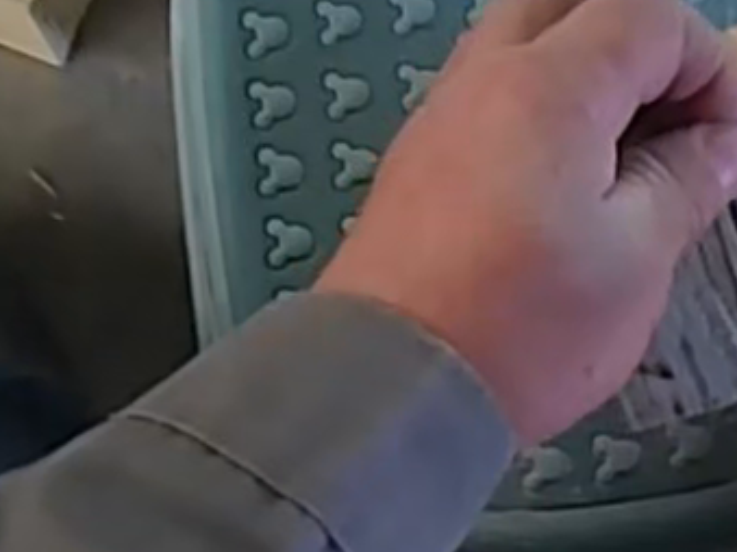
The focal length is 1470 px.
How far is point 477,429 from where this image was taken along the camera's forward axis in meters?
0.31

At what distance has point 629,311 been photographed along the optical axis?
327 mm

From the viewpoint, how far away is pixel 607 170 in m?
0.33

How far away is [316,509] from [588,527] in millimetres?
212

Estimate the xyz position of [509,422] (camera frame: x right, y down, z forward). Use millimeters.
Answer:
(30, 32, 318)

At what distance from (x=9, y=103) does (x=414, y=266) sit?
0.55 m

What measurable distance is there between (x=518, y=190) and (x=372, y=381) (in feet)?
0.18

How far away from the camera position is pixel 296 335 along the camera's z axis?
0.31 metres

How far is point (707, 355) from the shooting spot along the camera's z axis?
1.285 feet

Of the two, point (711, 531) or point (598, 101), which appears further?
point (711, 531)

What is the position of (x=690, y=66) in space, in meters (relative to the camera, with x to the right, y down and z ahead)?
(0.077, -0.050, 0.359)

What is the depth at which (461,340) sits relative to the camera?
31.6 centimetres

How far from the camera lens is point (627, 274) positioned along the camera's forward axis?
0.33 m

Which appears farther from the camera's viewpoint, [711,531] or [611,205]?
[711,531]

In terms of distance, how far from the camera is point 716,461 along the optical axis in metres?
0.48

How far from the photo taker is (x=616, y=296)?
324 millimetres

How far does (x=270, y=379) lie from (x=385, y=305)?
30 mm

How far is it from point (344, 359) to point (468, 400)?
28 mm

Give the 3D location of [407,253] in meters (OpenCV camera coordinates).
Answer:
(0.008, -0.005, 0.323)

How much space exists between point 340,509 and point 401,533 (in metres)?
0.02
